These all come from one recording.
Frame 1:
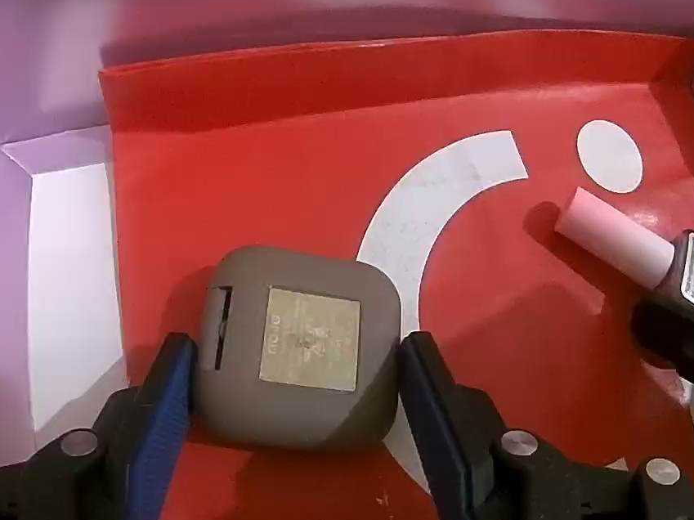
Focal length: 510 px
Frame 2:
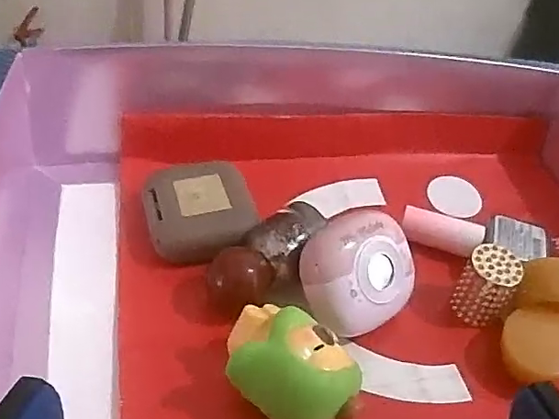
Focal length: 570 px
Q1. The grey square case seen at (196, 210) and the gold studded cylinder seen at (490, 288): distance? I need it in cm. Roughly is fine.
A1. About 13 centimetres

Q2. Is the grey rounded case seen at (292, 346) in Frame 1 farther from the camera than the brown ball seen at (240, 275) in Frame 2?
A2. No

